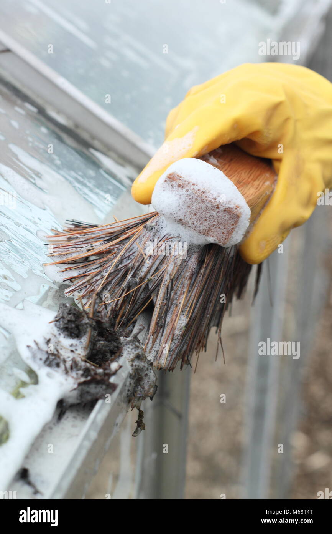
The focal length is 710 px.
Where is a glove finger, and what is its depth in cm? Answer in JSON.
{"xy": [284, 206], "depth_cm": 44.8}
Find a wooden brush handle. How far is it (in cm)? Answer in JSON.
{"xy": [245, 174], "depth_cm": 43.6}
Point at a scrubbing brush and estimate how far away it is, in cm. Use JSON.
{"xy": [173, 253], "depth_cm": 40.1}
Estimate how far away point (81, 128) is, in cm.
51.3
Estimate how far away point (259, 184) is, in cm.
44.0
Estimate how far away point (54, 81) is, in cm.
50.4
